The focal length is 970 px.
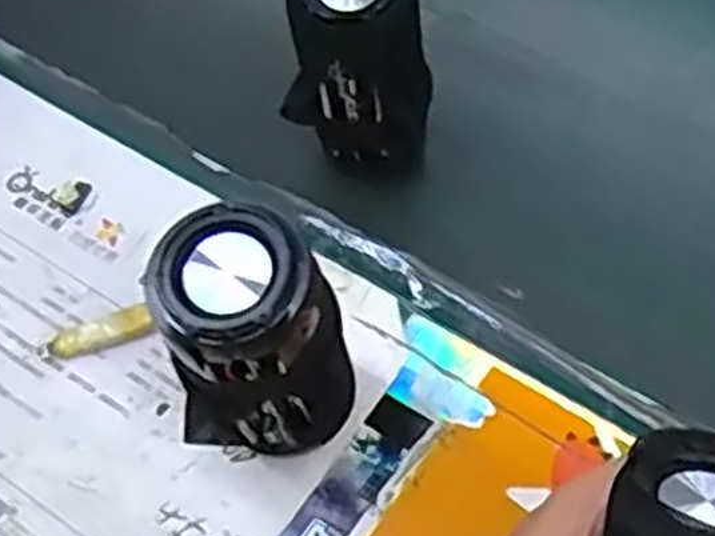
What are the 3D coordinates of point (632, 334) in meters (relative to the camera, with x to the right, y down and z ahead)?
(0.189, 0.045, 0.656)

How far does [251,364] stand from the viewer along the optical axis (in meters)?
0.388

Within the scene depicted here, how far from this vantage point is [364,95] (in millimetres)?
517

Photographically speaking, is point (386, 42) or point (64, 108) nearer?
point (386, 42)

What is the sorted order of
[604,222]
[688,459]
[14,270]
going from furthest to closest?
[604,222] → [14,270] → [688,459]

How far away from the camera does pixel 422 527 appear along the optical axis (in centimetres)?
45.9

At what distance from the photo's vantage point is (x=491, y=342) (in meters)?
0.509

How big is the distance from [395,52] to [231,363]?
20.4 cm

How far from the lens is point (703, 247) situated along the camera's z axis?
63.7cm

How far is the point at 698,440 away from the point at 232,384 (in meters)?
0.182

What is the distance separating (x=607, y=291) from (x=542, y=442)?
0.685 feet

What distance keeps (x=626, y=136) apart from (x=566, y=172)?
45 millimetres

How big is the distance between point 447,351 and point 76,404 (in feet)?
0.630

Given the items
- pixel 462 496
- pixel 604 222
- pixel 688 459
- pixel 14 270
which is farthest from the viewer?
pixel 604 222

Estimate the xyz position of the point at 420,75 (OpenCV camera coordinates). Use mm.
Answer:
(36, -107, 536)

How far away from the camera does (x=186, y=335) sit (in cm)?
36.6

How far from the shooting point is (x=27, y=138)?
61.2 cm

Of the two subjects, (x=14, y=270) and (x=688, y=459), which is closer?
(x=688, y=459)

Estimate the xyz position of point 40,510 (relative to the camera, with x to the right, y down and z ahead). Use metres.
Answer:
(-0.151, 0.116, 0.490)

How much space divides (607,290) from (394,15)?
26.7 cm

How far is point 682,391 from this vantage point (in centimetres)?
65.5

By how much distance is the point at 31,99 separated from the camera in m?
0.625
